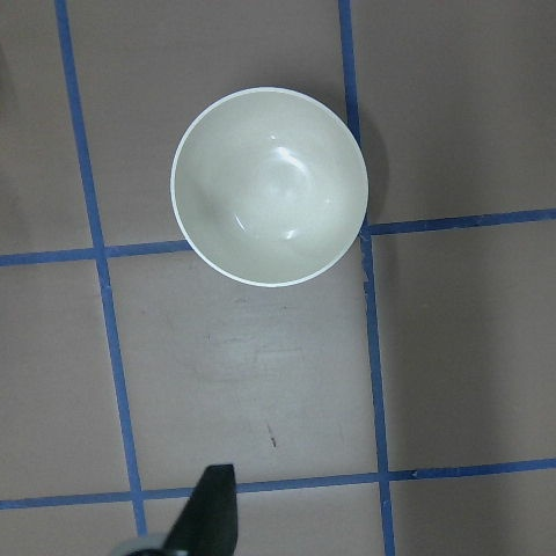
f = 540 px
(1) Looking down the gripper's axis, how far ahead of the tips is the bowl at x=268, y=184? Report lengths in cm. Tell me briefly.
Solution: 32.5 cm more.
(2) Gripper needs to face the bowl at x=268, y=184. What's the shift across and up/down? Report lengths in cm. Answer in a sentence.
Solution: Jog 9.2 cm left and 10.5 cm up.
